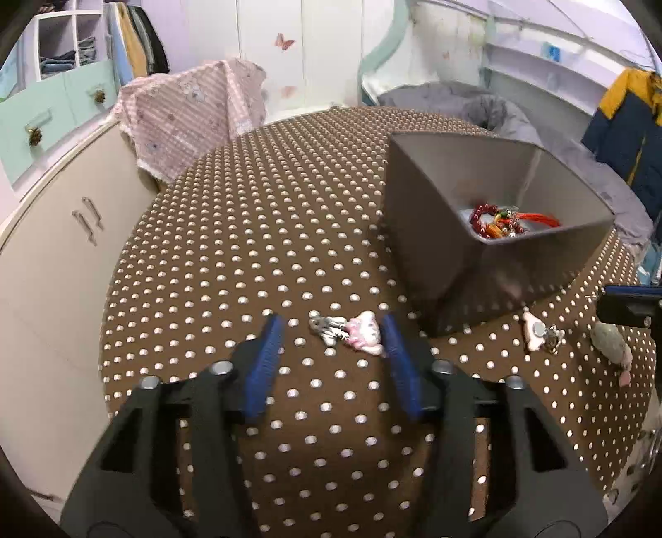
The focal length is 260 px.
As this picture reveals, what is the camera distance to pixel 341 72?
1367mm

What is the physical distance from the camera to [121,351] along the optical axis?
0.107 meters

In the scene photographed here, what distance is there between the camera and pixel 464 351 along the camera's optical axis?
0.111 metres

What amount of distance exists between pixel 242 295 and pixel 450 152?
15.4cm

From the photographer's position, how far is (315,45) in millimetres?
1193

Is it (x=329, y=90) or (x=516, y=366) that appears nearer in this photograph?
(x=516, y=366)

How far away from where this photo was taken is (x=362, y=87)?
1.435 meters

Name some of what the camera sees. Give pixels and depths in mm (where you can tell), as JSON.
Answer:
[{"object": "box", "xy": [435, 257], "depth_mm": 102}, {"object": "pink-and-white cat charm", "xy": [359, 332], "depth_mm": 119}, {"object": "cabinet", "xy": [54, 248]}]

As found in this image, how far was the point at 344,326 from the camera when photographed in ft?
0.405

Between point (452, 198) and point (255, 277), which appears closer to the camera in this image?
point (255, 277)

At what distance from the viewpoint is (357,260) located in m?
0.154

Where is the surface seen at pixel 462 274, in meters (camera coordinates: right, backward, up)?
(0.047, -0.084, -0.007)

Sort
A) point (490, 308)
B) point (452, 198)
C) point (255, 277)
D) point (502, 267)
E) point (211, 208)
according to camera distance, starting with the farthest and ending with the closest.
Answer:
1. point (211, 208)
2. point (452, 198)
3. point (255, 277)
4. point (490, 308)
5. point (502, 267)

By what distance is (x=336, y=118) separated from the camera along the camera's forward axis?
1.119ft

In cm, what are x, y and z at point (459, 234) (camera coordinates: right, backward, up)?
(4.4, -8.1, 0.8)

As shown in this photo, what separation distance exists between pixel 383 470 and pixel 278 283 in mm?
112

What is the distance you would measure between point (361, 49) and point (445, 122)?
147.1 cm

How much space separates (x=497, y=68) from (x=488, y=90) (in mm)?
391
